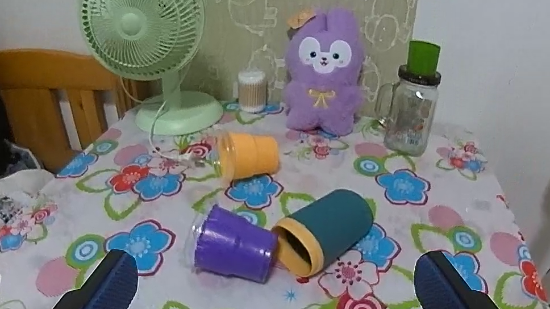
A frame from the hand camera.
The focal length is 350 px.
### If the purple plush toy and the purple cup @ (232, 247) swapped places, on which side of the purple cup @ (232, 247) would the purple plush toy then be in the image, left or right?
left

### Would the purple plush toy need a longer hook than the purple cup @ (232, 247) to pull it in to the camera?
yes

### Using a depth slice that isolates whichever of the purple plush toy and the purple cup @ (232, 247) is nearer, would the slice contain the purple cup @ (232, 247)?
yes

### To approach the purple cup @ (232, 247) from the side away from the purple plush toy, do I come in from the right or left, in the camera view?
left

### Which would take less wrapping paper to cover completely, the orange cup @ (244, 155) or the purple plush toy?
the orange cup

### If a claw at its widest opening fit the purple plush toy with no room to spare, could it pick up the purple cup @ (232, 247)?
yes

